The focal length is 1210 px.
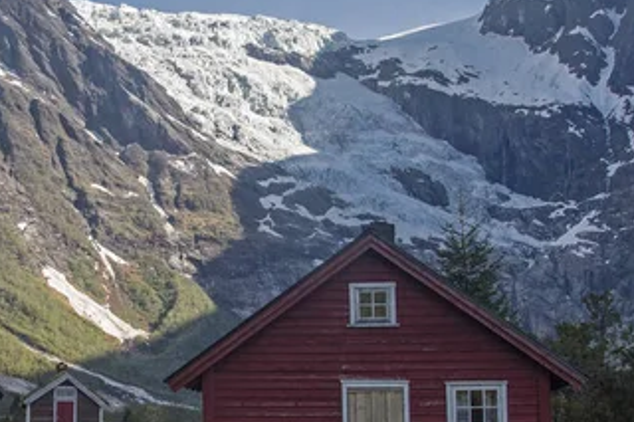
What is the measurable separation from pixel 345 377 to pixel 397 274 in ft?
8.53

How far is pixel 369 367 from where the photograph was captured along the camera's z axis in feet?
89.5

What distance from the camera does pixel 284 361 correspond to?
27.3 m

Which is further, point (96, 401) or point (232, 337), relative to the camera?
point (96, 401)

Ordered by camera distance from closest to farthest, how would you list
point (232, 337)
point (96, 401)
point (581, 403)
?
point (232, 337)
point (581, 403)
point (96, 401)

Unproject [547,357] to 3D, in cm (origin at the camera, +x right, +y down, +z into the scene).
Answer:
(498, 318, 2687)

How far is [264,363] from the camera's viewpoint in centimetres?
2733

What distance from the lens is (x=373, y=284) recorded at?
27.6m

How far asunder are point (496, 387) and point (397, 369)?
2.20m

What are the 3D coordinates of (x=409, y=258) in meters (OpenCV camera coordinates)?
(2.07, 1.08, 27.71)

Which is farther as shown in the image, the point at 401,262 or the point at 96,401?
the point at 96,401

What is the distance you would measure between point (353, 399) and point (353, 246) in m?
3.40

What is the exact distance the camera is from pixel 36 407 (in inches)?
2993

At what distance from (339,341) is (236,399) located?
2651 millimetres

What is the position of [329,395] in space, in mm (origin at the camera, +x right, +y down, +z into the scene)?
(278, 4115, 27202)

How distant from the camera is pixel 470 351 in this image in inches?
1078

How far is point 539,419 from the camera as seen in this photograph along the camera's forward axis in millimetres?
27104

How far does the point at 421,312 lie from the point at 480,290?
24426mm

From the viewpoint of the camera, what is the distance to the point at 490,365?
27323mm

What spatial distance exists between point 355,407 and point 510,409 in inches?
133

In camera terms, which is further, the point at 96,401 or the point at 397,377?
the point at 96,401

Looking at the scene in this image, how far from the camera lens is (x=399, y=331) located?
27461mm

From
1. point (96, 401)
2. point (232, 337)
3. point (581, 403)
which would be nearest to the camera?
point (232, 337)
